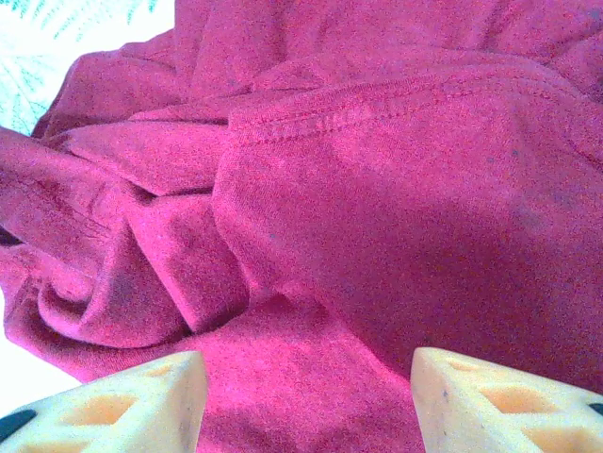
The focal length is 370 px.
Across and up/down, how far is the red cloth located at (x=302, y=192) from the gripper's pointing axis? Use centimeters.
left by 0.1 and up by 2.4
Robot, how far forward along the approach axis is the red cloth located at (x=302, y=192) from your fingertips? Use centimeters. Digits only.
6.4
